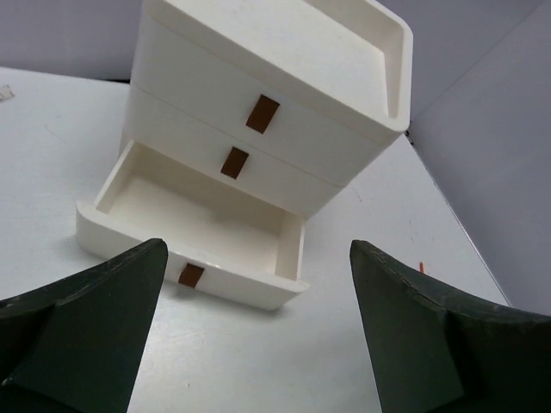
- the spot at pixel (431, 131) distance to camera: 34.8 inches
- the spot at pixel (242, 144) camera depth: 14.6 inches
- the spot at pixel (196, 309) camera depth: 15.9 inches
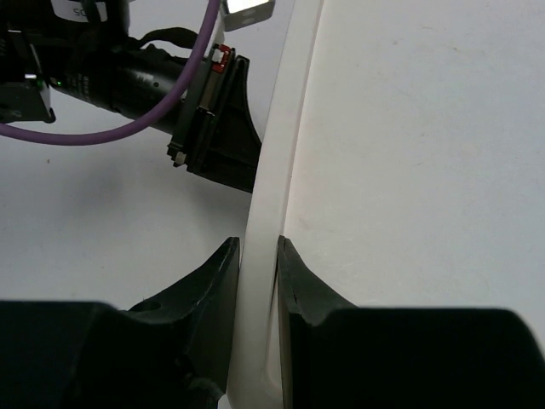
- the spot at pixel (227, 322) distance to camera: 3.6 inches
- the spot at pixel (0, 297) camera depth: 15.8 inches
- the spot at pixel (399, 161) camera depth: 6.6 inches
